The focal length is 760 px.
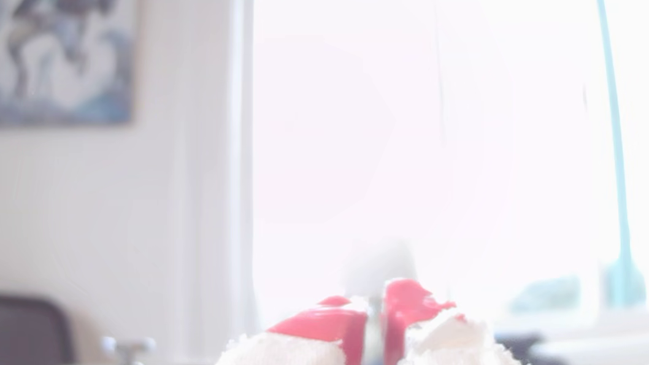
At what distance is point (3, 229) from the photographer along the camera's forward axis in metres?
1.17

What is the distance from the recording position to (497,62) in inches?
51.32

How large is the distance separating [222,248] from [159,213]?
0.12 meters

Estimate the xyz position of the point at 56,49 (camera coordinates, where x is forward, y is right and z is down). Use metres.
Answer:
(1.216, -0.458, -0.225)

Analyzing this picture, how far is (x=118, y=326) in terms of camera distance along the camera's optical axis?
1.17 meters

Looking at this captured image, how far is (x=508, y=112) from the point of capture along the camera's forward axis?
1.29 meters

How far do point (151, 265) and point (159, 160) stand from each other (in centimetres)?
17.2

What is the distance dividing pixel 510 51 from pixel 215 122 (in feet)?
1.75

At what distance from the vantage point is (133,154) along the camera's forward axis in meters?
1.20

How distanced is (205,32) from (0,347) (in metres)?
0.64

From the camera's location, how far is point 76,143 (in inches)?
47.14

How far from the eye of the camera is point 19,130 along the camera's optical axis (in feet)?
3.91

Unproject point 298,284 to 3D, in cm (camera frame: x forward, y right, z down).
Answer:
(121.3, -4.2, 16.4)

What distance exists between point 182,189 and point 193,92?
0.533ft

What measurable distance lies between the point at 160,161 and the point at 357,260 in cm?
35.7

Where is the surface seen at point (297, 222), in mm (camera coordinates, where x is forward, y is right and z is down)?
(1226, -44, 66)

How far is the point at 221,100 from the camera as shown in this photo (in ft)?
4.03

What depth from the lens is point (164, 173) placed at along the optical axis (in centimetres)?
120.4
